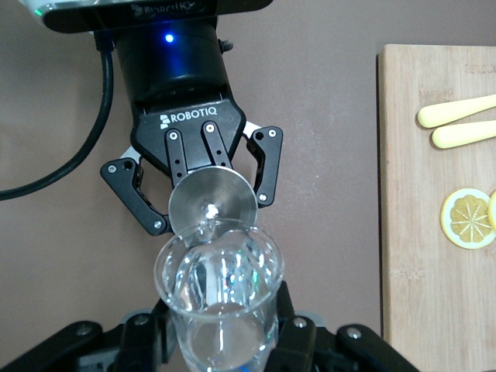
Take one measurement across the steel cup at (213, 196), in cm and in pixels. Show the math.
Real size ≈ 4.8 cm
Endpoints: (169, 202), (254, 191)
Size in the image = √((254 - 169)² + (202 - 191)²) = 86 px
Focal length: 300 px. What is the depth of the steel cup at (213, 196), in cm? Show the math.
Depth = focal length · real size / size in the image = 300 · 4.8 / 86 = 16.7 cm
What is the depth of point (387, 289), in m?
0.294
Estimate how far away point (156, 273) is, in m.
0.127
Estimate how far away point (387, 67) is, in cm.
31.3
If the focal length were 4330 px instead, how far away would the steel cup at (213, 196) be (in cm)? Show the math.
Depth = focal length · real size / size in the image = 4330 · 4.8 / 86 = 241.7 cm
